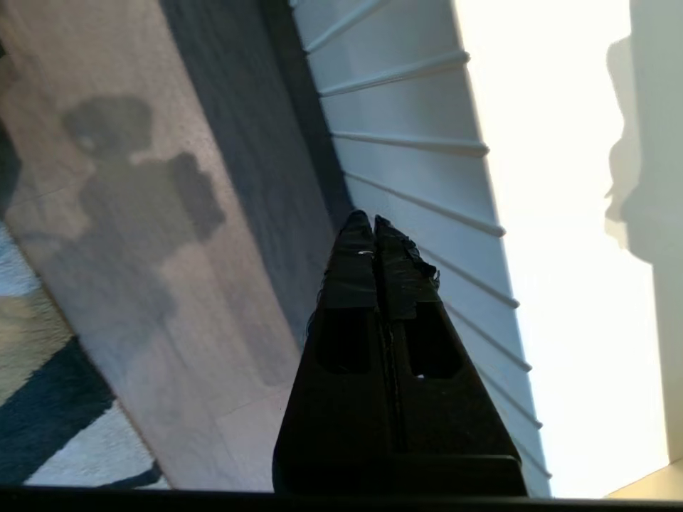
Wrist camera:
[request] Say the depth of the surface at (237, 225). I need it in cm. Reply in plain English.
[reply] The camera depth at the surface at (237, 225) is 51 cm.
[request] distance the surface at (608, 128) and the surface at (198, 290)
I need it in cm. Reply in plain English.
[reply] The straight-line distance between the surface at (608, 128) and the surface at (198, 290) is 42 cm.
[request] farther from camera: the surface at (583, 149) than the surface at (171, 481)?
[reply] No
